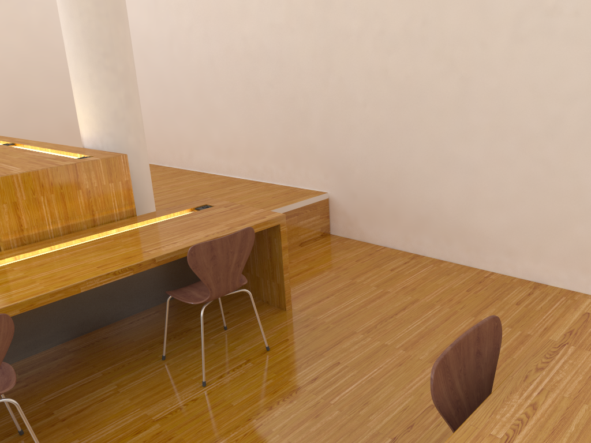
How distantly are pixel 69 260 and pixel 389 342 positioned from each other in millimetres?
1653

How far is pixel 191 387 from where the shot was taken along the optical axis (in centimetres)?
241

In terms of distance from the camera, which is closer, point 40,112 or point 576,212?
point 576,212

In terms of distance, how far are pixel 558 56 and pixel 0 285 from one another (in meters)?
3.08

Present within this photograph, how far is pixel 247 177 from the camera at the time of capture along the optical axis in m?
5.14

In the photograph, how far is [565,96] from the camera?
292cm

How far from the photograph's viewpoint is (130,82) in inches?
136

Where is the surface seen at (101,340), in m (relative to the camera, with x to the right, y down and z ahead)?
(-1.10, 0.68, 2.91)

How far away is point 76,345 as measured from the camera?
9.42 ft

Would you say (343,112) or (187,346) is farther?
(343,112)

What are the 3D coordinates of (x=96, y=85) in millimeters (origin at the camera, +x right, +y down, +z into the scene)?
(-1298, -884, 3330)

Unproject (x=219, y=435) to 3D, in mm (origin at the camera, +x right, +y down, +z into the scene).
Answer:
(-309, 873, 2084)

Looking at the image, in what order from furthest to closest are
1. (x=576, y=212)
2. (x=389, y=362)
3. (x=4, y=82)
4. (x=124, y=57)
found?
(x=4, y=82), (x=124, y=57), (x=576, y=212), (x=389, y=362)

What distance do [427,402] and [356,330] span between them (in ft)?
2.30

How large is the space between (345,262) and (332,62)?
1575 mm

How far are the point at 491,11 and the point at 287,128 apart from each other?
1.98 metres

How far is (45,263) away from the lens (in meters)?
2.41

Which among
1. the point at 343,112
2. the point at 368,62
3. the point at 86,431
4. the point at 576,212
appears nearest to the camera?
the point at 86,431

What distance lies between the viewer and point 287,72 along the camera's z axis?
440cm

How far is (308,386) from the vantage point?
2371 mm

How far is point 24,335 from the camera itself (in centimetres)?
274

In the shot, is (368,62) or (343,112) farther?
(343,112)

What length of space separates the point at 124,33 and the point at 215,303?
6.15ft
